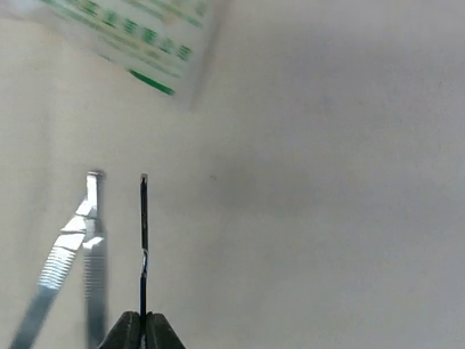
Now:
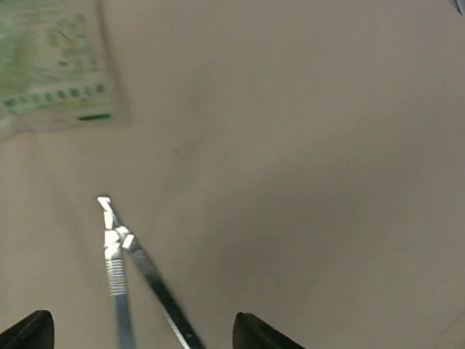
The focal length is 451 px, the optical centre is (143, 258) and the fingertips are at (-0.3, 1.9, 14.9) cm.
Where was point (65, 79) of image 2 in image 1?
[148, 9]
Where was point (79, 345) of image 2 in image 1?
out of view
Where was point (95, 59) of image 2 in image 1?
[204, 8]
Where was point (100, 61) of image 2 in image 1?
[208, 16]
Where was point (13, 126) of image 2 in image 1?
[35, 14]
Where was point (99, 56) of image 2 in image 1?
[211, 8]
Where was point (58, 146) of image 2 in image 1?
[82, 76]
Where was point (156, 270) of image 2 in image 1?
[102, 286]
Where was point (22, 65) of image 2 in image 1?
out of view
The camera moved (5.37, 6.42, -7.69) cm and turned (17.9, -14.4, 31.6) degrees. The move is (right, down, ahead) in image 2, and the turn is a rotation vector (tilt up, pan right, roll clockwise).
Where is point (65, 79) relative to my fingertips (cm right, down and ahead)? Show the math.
In image 1: (148, 9)
Lens distortion: small
Without the rotation = (148, 9) rotated by (-17.9, 14.4, -31.6) degrees = (169, 165)
Parallax in x = 169 - 65 = 104 px
Pixels from centre = 169 - 143 = 26 px
Depth = (focal length · move right - pixels from centre · move ahead) / parallax = (451 · 5.37 - 26 · (-7.69)) / 104 = (2421.87 - (-199.94)) / 104 = 2621.81 / 104 = 25.2 cm
Right of the camera = (x - centre x) · depth / focal length = (65 - 143) · 25.2 / 451 = -4.4 cm
Down from the camera = (y - centre y) · depth / focal length = (79 - 258) · 25.2 / 451 = -10.0 cm
From the fingertips = (right, down, depth) - fingertips = (-4.4, -10.0, 25.2) - (-0.3, 1.9, 14.9) = (-4.1, -11.9, 10.3) cm
Between the fingers? no
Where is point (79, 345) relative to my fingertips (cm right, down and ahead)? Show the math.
In image 1: out of view, so can't triangulate
Depth ≈ 28.9 cm
Right of the camera = (x - centre x) · depth / focal length = (79 - 143) · 28.9 / 451 = -4.1 cm
Down from the camera = (y - centre y) · depth / focal length = (345 - 258) · 28.9 / 451 = 5.6 cm
From the fingertips = (right, down, depth) - fingertips = (-4.1, 5.6, 28.9) - (-0.3, 1.9, 14.9) = (-3.8, 3.7, 14.0) cm
Between the fingers? no
